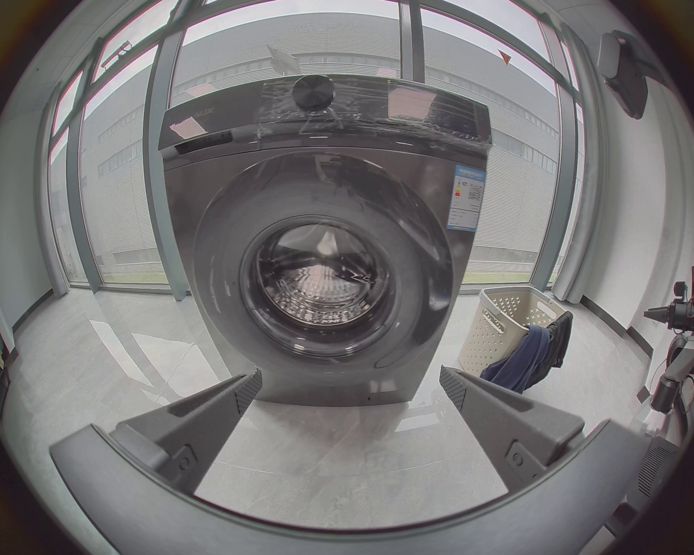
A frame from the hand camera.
* **the spot at pixel [414, 151] depth estimate:** 0.234 m
* **nearer to lens (the spot at pixel [189, 297] / the spot at pixel [473, 188]):** The spot at pixel [473, 188]
* **the spot at pixel [335, 344] distance from lens:** 0.406 m
* **the spot at pixel [299, 358] minus the spot at pixel [305, 139] depth:** 0.167 m
* **camera-to-spot at pixel [303, 375] distance:** 0.399 m
